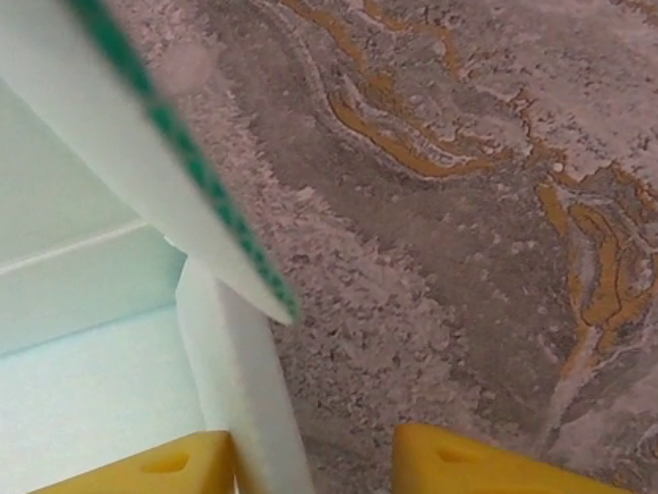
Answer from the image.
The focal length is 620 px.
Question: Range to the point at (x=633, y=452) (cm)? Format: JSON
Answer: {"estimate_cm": 10.9}

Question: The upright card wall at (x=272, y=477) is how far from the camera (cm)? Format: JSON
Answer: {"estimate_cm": 8.5}

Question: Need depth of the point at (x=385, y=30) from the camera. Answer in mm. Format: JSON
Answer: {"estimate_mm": 126}

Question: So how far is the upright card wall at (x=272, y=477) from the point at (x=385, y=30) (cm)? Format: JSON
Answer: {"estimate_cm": 8.8}

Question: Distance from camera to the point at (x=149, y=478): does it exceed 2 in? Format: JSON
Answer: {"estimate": true}

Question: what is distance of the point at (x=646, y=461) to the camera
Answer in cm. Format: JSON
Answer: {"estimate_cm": 10.8}

